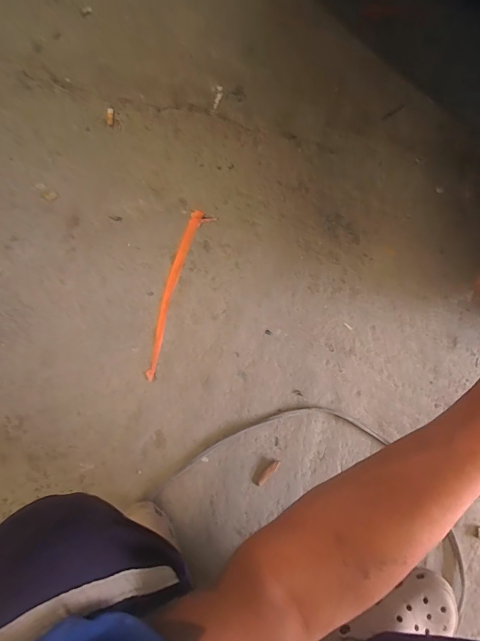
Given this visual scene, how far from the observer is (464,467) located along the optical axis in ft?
0.730

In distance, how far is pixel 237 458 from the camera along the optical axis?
1.973 ft

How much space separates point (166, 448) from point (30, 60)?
32.36 inches

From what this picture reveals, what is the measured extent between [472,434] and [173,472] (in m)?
0.497

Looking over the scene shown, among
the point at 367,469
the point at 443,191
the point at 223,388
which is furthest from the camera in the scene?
the point at 443,191

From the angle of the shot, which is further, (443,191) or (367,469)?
(443,191)

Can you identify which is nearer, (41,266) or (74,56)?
(41,266)

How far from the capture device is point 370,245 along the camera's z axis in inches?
26.27

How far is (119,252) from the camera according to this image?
666 millimetres

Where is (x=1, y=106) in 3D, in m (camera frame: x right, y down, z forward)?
(-0.467, -0.419, 0.697)

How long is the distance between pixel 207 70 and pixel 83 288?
0.507 metres

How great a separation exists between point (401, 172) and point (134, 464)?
29.35 inches

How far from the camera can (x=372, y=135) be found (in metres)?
0.686

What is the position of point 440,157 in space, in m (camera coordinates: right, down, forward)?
(0.396, -0.322, 0.685)

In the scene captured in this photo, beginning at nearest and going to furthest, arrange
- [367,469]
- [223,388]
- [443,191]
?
[367,469] → [223,388] → [443,191]

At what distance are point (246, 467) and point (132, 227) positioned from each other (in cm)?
49.8

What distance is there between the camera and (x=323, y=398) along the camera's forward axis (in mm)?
619

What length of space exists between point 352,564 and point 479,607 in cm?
53.8

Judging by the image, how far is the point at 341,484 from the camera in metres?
0.267

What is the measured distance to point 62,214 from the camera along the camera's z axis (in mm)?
683

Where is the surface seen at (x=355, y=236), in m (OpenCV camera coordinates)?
(0.224, -0.162, 0.669)

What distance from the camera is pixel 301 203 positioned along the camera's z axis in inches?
27.04
